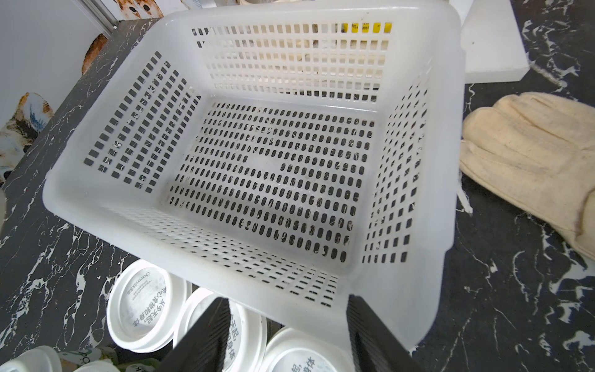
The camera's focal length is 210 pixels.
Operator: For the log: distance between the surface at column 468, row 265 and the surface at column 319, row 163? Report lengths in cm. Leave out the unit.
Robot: 17.5
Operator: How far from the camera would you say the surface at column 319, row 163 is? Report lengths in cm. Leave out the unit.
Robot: 26.2
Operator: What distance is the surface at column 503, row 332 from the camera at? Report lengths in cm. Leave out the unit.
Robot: 17.3
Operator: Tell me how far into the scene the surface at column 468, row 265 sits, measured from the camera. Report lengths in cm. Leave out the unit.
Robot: 19.5
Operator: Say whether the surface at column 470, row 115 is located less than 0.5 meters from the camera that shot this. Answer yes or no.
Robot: yes
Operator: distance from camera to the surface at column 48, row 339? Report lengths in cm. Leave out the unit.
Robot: 26.4
